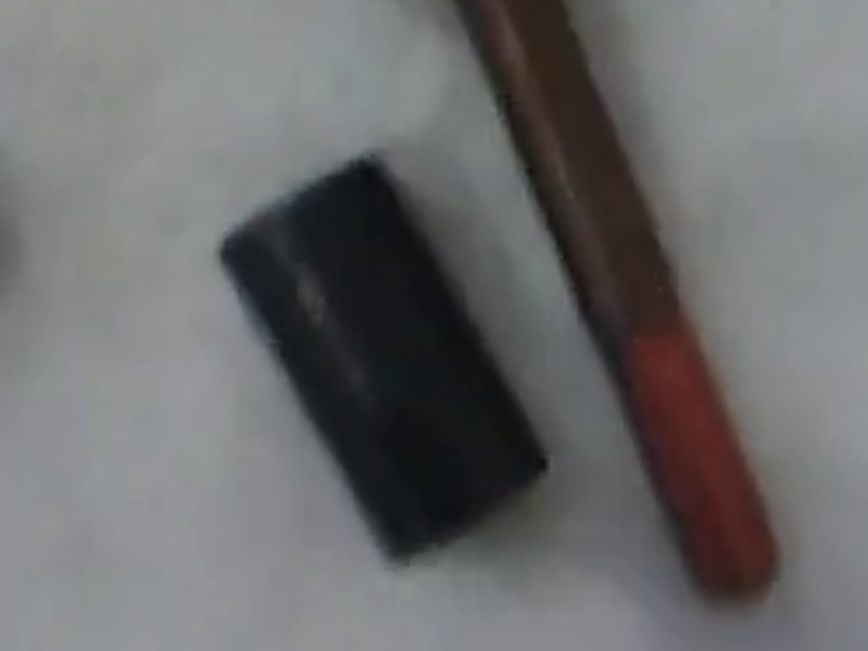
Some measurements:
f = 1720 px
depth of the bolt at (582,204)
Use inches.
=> 6.3
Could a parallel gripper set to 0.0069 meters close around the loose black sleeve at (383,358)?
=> No
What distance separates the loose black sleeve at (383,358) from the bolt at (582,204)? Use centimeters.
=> 2.4
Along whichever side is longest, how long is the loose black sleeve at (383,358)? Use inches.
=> 1.3
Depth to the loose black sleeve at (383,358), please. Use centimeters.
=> 15.3
